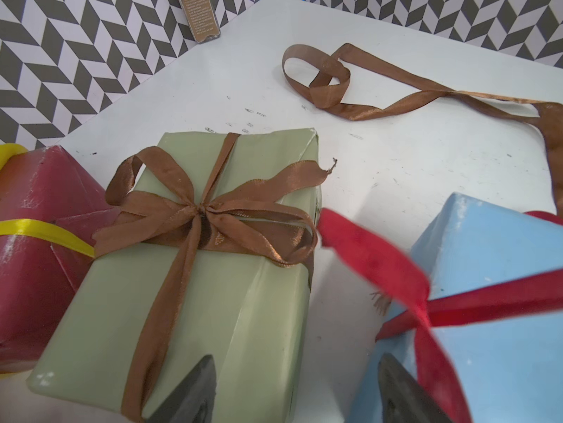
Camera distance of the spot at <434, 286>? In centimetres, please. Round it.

11

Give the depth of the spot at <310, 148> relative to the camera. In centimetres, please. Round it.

16

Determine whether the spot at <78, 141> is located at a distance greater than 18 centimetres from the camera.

yes

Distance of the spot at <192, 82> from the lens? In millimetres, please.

356

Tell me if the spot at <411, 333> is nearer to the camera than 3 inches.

no

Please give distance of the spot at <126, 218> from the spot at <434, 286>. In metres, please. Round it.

0.18

